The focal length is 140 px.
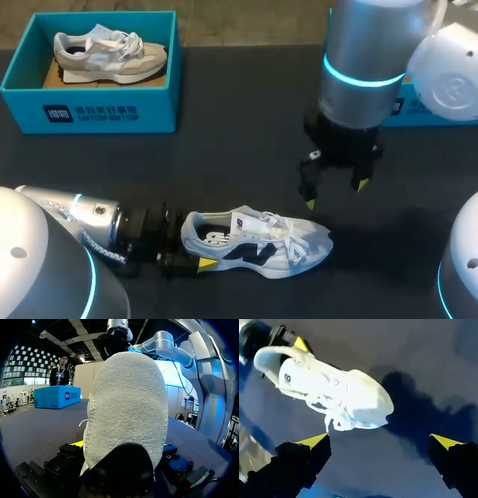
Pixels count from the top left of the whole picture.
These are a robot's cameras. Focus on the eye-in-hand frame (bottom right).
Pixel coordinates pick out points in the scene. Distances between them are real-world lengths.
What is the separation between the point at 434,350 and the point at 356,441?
0.891 ft

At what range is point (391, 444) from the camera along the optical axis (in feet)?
0.998

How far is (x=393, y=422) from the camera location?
293 millimetres

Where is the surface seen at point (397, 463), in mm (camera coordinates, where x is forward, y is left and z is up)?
(313, -90, -141)

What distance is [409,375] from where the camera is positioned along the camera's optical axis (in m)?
0.265

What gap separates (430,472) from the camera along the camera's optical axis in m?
0.305

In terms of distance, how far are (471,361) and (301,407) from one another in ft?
1.408

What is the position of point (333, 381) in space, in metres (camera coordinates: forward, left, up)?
(0.210, 0.040, 0.041)

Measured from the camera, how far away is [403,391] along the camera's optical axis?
27.5 centimetres

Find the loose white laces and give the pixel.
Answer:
(332, 411)

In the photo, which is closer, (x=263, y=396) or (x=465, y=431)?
(x=465, y=431)

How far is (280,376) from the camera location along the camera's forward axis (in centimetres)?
19.4

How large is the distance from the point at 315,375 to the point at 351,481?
296 mm

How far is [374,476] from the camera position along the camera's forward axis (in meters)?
0.333

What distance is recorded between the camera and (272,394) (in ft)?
1.114

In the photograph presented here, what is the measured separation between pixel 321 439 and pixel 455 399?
0.955ft

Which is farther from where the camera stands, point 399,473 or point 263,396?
point 263,396

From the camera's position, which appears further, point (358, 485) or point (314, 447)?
point (358, 485)
